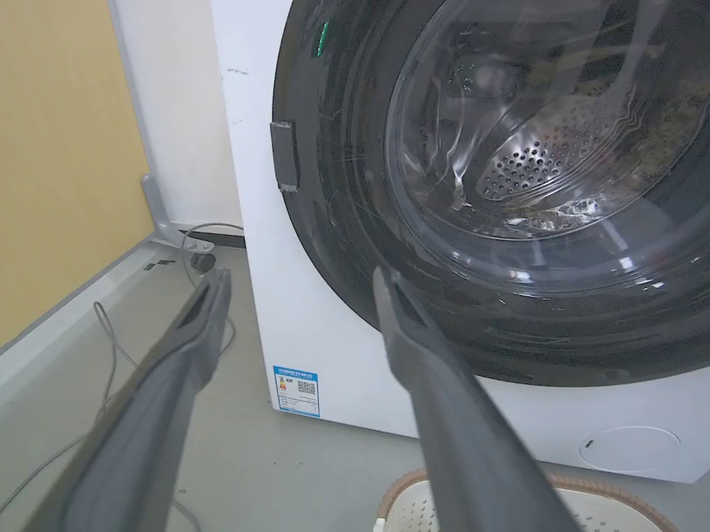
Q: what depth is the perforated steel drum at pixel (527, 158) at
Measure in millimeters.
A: Depth: 365 millimeters.
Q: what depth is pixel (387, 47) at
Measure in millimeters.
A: Depth: 282 millimeters.
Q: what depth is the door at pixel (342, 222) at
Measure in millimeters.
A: Depth: 348 millimeters.
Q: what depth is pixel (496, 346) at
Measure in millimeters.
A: Depth: 389 millimeters.
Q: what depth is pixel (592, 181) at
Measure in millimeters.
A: Depth: 364 millimeters.
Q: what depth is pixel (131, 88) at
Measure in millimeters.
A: Depth: 814 millimeters.
